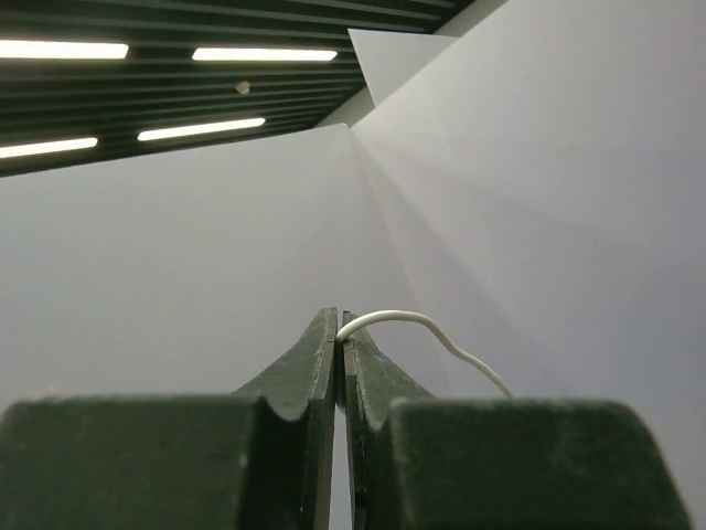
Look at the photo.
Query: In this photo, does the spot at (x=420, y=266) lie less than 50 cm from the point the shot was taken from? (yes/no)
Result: no
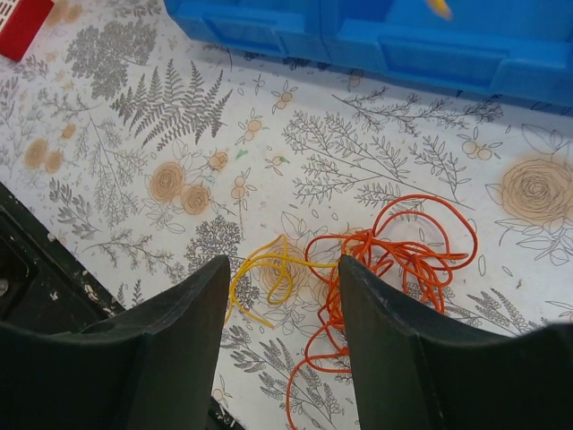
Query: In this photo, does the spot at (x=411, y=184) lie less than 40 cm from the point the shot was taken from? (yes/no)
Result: yes
